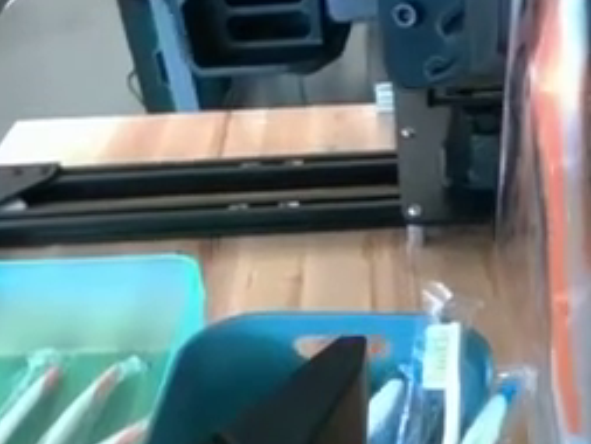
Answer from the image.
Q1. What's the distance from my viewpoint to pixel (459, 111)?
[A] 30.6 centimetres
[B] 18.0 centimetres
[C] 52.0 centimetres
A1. C

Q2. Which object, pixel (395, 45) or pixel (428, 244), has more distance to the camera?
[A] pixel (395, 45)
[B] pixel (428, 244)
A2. B

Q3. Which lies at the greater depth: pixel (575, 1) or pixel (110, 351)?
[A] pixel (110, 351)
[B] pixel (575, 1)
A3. A

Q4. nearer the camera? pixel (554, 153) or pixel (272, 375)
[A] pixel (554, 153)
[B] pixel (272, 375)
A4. A

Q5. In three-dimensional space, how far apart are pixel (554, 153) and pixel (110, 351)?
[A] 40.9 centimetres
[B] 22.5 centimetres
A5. A

